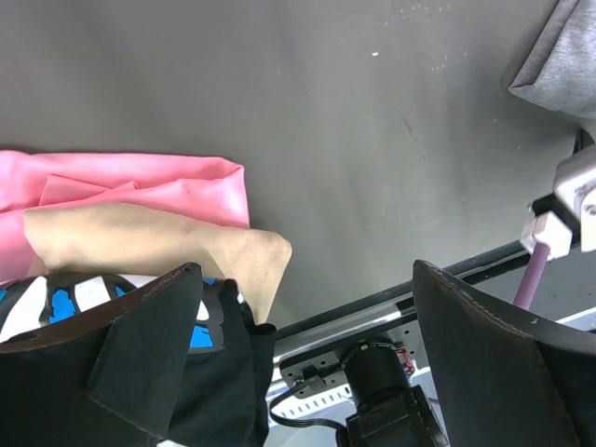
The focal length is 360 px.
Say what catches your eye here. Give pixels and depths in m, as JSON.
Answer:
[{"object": "black tee", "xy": [228, 363], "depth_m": 0.270}]

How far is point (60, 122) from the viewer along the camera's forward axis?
0.782 feet

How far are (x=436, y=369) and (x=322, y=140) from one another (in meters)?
0.196

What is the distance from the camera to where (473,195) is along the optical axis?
0.333 metres

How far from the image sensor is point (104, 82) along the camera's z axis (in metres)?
0.230

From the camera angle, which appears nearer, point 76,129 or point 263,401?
point 76,129

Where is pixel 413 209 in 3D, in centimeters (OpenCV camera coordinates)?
(10.0, -1.4, 32.9)

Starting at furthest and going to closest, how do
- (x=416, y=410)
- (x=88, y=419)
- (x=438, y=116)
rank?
(x=416, y=410)
(x=438, y=116)
(x=88, y=419)

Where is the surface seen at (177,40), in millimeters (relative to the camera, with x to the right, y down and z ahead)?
(-78, -115, 225)

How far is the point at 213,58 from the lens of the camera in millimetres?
234

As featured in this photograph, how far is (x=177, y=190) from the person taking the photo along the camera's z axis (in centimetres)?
26.1

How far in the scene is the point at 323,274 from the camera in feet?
1.159

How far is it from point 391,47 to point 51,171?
248 millimetres

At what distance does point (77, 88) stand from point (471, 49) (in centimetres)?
27.0

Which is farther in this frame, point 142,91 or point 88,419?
point 142,91

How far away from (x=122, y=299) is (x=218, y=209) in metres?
0.167

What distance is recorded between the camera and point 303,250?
33.2 centimetres

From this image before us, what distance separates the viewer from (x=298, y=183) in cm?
29.5
